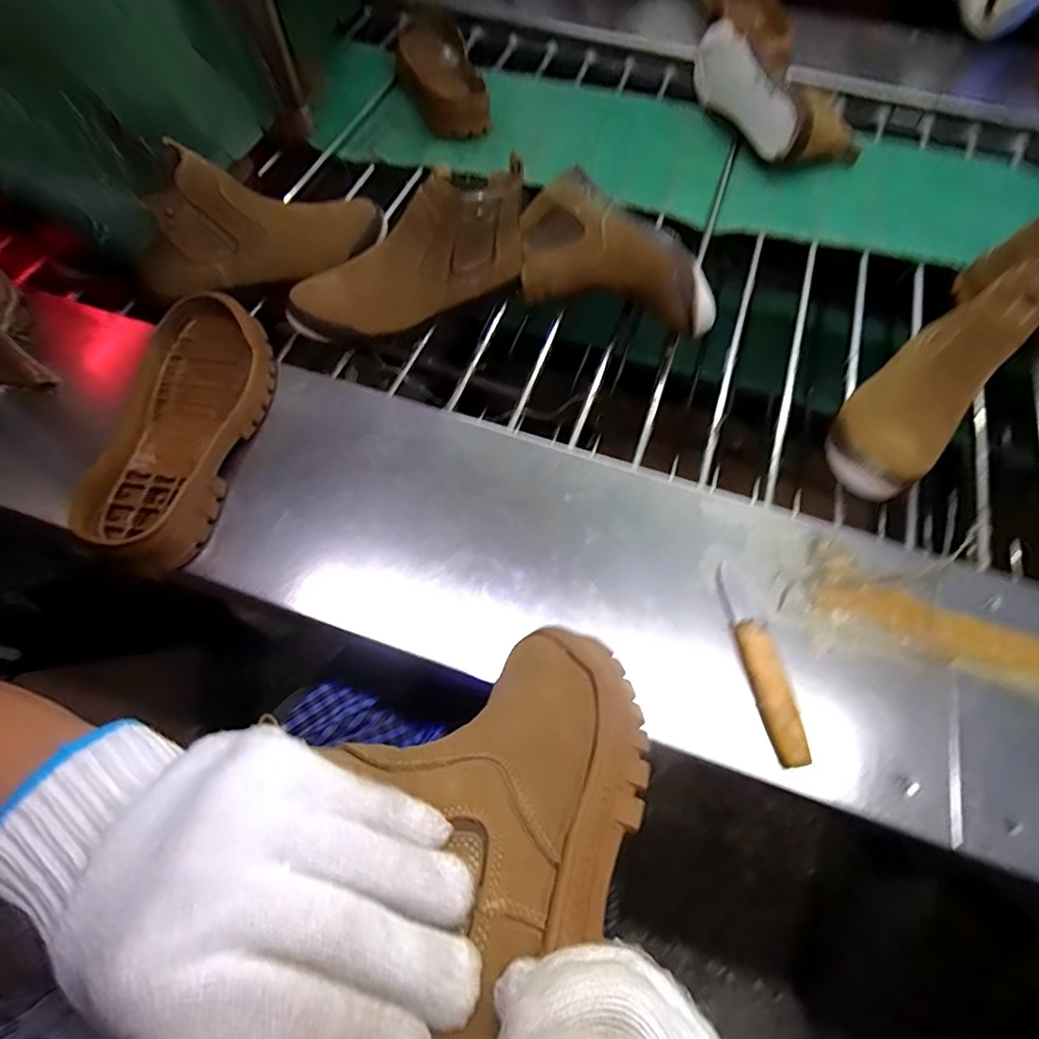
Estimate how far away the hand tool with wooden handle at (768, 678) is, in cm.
43.9
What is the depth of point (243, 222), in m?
0.62
